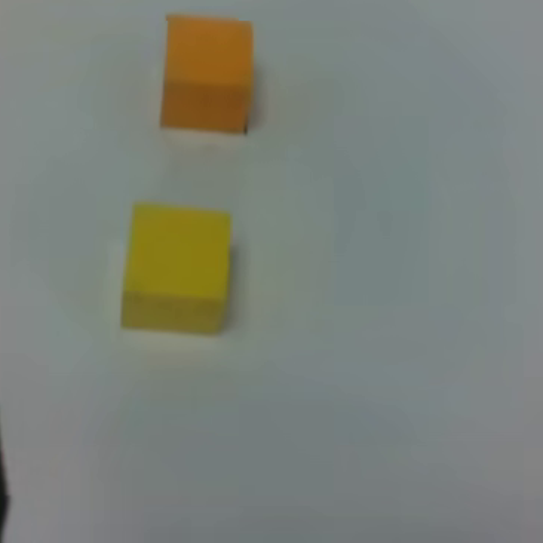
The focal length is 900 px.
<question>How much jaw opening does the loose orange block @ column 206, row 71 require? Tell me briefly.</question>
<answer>Maybe 4.0 cm.</answer>
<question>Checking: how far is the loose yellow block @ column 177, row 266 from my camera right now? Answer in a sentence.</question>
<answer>The loose yellow block @ column 177, row 266 sits about 35.9 cm away.</answer>
